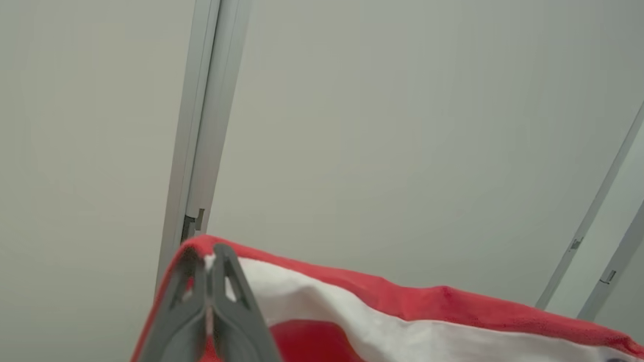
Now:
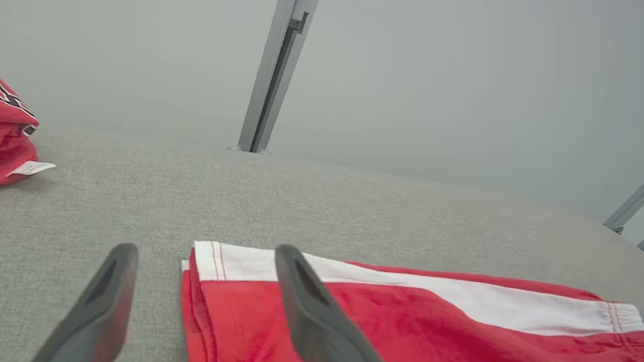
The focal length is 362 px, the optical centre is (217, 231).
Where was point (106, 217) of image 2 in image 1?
out of view
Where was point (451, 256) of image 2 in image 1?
out of view
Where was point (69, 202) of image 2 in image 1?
out of view
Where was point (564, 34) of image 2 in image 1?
[459, 199]
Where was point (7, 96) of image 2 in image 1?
out of view
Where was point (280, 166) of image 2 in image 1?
out of view
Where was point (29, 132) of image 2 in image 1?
out of view
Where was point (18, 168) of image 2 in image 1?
out of view
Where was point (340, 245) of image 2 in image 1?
out of view
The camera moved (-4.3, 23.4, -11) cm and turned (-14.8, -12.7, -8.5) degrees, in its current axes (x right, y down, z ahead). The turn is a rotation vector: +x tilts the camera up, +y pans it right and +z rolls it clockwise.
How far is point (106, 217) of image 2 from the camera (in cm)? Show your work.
Match in image 1: out of view, so can't triangulate
Estimated depth ≈ 27.8 cm
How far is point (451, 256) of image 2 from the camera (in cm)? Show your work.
Match in image 1: out of view, so can't triangulate
Estimated depth ≈ 33.3 cm
